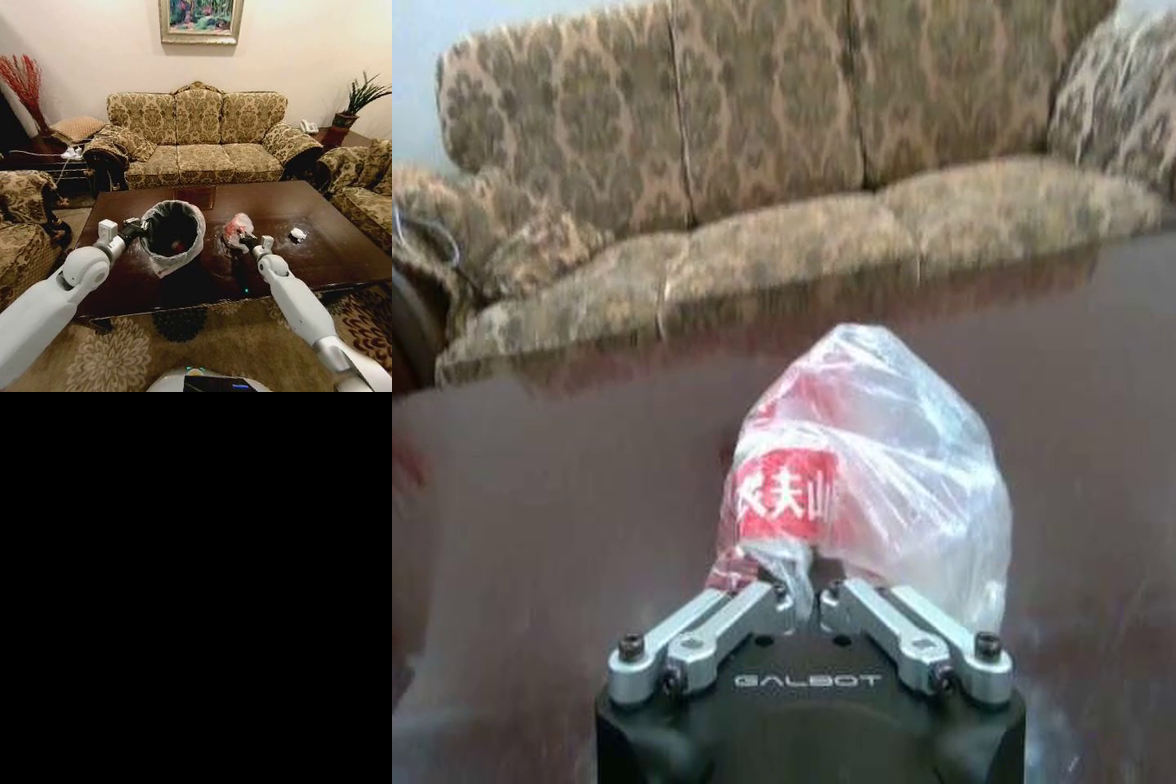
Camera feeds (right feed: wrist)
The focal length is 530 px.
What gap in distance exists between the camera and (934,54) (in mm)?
1560

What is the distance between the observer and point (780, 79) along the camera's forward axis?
1.600 m

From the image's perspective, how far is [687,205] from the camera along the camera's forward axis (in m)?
1.671

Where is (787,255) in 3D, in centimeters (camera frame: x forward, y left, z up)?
(114.9, -0.6, 22.0)

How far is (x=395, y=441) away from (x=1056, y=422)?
76.8 centimetres

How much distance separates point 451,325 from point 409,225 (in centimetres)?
21.0

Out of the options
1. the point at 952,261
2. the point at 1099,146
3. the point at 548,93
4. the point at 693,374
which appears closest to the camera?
the point at 693,374

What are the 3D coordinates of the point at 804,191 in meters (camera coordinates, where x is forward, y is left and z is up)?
(1.641, -0.060, 0.460)

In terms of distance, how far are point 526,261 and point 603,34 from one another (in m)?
0.636

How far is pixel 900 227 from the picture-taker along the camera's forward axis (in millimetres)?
1276

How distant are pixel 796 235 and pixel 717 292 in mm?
226

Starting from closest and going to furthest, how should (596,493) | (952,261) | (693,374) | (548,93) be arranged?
1. (596,493)
2. (693,374)
3. (952,261)
4. (548,93)

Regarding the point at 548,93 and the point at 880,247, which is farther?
the point at 548,93

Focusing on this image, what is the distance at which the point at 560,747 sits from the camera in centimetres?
29.7

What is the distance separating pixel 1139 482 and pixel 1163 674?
0.462 feet

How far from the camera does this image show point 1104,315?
0.598 m

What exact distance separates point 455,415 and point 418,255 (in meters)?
0.727

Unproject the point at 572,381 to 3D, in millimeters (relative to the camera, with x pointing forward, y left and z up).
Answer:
(720, 293, 11)

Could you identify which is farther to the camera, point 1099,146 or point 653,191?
point 653,191

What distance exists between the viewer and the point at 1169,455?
40.7 centimetres

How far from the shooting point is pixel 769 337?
2.383ft

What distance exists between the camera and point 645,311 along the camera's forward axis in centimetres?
116.9
